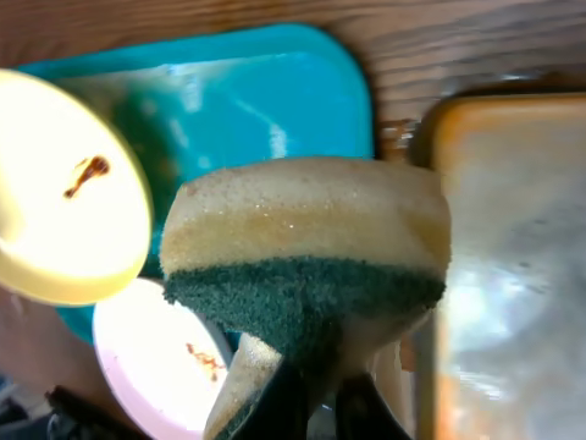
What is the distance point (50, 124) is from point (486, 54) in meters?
0.310

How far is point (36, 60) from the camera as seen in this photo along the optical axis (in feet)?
1.196

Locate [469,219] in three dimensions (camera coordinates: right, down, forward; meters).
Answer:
(0.092, 0.000, 0.201)

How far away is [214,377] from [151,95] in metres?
0.254

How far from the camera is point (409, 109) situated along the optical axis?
0.212 metres

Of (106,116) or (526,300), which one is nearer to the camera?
(526,300)

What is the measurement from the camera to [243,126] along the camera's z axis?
0.267 m

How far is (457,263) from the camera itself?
21.4 cm

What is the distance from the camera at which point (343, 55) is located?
0.689ft

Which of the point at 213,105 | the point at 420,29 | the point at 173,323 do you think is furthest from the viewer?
the point at 173,323

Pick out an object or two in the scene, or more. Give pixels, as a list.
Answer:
- sponge (304,245)

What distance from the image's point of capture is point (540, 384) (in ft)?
0.705

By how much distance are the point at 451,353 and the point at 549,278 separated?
3.05 inches

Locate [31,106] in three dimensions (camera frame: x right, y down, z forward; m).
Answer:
(-0.197, -0.085, 0.310)

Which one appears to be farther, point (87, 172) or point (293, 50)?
point (87, 172)

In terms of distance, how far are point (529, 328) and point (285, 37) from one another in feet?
0.687

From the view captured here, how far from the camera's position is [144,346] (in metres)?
0.425

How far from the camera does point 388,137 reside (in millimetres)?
224
